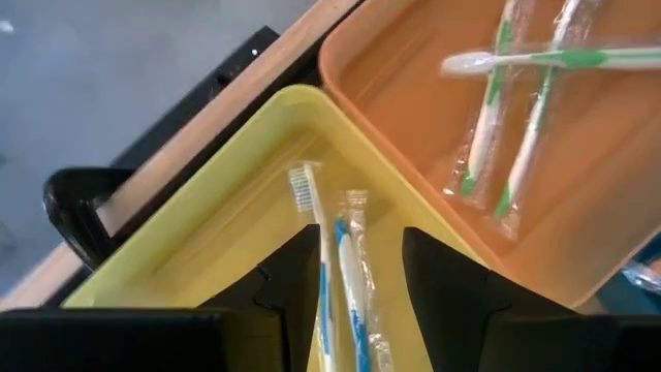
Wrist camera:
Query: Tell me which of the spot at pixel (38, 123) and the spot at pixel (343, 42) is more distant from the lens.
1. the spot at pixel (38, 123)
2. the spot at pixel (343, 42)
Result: 1
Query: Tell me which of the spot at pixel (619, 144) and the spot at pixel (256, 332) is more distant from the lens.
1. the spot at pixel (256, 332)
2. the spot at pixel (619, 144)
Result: 2
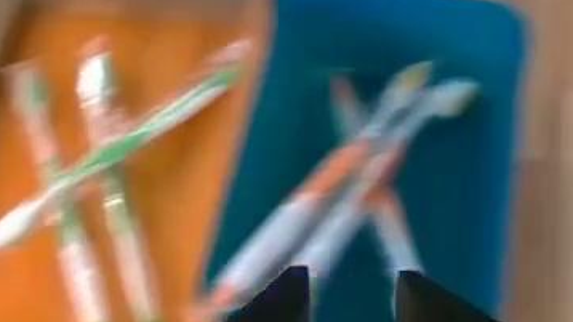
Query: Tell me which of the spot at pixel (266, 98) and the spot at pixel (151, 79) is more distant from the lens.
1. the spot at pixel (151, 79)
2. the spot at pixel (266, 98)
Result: 1
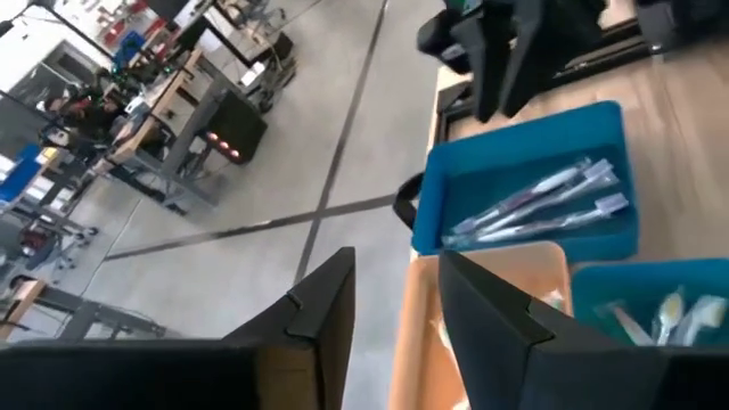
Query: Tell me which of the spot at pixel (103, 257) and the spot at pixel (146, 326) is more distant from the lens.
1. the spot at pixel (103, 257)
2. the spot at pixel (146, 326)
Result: 1
